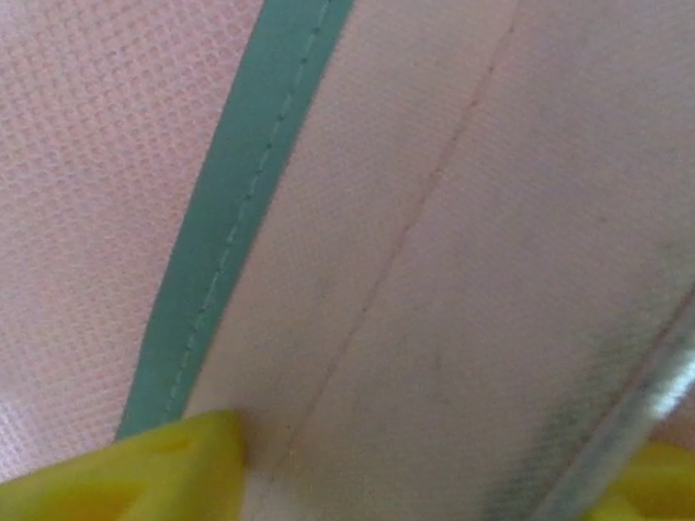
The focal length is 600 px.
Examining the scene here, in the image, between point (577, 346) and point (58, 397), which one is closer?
point (577, 346)

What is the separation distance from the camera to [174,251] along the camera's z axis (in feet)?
0.303

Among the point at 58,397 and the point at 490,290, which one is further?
the point at 58,397

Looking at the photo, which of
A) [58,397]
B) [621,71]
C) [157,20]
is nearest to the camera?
[621,71]

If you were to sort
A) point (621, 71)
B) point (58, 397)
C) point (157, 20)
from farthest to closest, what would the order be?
1. point (58, 397)
2. point (157, 20)
3. point (621, 71)

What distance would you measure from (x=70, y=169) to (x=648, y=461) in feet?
0.303

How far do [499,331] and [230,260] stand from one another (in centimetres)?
4.2

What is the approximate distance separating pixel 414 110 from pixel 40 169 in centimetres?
6.2

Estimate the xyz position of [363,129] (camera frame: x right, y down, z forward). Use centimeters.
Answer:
(0.2, -1.6, 7.3)

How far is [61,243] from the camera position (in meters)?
0.101

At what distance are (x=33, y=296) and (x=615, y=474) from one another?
3.74 inches

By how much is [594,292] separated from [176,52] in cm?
6.4

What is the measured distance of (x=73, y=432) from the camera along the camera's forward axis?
12.2 centimetres

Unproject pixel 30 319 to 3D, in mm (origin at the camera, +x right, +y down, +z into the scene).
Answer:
(-56, 10, 109)

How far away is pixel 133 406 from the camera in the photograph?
0.106 meters

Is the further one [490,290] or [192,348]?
[192,348]

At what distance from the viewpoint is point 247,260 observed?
8.7cm

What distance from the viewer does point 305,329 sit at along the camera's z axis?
0.082m

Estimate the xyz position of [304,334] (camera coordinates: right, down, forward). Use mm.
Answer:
(-6, 10, 82)

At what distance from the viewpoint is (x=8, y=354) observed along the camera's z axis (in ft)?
0.373

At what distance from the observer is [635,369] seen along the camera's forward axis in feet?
0.195

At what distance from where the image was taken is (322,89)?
2.99 inches
